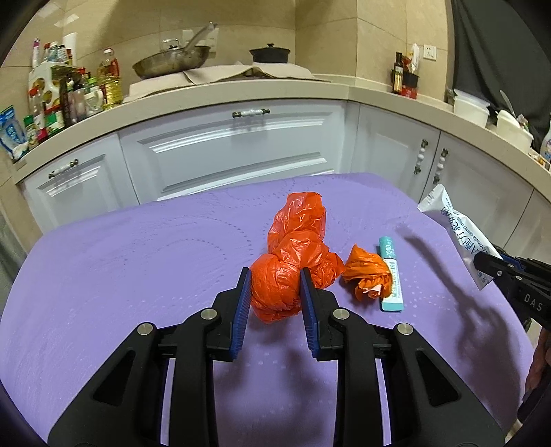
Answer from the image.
What's the z-distance of the knotted red plastic bag @ (276,285) from the camera? Answer in a sentence.
Measured from the camera, the knotted red plastic bag @ (276,285) is 108 millimeters away.
For this image, is the crumpled orange wrapper @ (367,272) less than 400 millimeters away from the camera?
Yes.
Farther one, the purple table @ (138,258) or the pan @ (172,60)? Answer in a sentence.
Between the purple table @ (138,258) and the pan @ (172,60), the one lying at greater depth is the pan.
